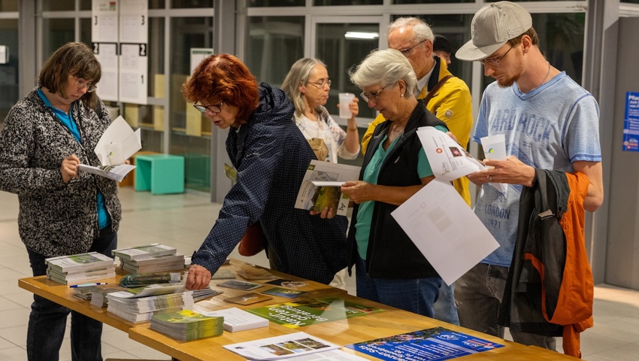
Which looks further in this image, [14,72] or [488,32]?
[14,72]

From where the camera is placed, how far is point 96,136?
4.03m

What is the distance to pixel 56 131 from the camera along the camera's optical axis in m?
3.88

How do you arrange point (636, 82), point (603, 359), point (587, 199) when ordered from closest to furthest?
point (587, 199)
point (603, 359)
point (636, 82)

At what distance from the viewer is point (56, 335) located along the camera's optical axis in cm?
394

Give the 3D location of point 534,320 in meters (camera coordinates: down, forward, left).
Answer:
(0.48, 2.81, -0.73)

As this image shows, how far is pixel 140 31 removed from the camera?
1243cm

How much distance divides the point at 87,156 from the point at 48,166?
19 cm

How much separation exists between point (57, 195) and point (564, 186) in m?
2.36

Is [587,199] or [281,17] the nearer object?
[587,199]

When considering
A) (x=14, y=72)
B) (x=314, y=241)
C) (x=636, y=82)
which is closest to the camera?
(x=314, y=241)

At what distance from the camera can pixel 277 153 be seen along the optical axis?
3.28 m

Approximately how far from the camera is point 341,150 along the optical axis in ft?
18.4

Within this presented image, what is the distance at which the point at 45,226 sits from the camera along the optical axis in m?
3.90

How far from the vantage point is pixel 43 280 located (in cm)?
339

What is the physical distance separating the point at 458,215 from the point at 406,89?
1.89 feet

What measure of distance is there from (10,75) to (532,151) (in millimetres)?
15033

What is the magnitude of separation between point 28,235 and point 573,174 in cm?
252

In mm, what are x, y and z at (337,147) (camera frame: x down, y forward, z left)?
(-226, 5570, -124)

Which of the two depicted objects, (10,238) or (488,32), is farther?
(10,238)

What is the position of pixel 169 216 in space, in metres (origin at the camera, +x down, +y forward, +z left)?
(0.42, 9.81, 1.78)

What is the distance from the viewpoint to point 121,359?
12.8 feet

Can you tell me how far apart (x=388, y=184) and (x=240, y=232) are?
588 millimetres
